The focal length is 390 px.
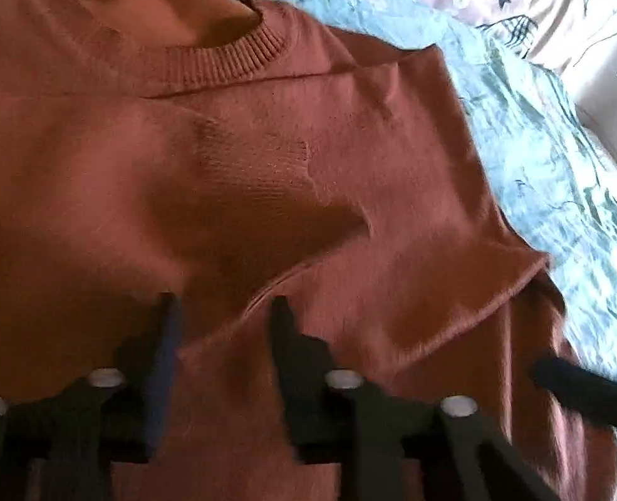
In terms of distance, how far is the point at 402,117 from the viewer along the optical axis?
0.811ft

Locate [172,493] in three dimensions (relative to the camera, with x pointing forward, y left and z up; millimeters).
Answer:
(101, 38, -79)

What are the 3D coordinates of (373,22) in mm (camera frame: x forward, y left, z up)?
(325, -73, 215)

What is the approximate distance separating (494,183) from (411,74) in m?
0.11

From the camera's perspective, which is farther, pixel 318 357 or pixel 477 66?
pixel 477 66

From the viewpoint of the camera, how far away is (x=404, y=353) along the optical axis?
16.8 centimetres

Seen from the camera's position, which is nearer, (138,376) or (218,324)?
(138,376)

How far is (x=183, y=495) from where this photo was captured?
10.2 centimetres

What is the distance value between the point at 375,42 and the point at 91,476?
31.2cm

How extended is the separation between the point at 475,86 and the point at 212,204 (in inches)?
13.64

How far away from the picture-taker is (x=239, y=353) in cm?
13.3

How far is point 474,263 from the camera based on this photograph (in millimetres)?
218

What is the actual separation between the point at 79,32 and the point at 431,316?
0.22 meters

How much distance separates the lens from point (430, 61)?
0.27 m

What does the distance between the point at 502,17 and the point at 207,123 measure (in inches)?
21.68

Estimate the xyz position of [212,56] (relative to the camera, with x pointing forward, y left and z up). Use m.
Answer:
(0.178, 0.047, 0.100)

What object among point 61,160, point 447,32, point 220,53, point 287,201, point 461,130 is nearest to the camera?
point 61,160

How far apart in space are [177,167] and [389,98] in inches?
6.30

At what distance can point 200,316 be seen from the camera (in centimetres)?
13.2

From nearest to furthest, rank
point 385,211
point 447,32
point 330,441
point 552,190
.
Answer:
1. point 330,441
2. point 385,211
3. point 552,190
4. point 447,32

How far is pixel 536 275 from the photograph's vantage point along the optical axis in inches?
8.93

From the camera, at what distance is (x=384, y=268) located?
0.627 feet

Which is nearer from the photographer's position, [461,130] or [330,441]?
[330,441]
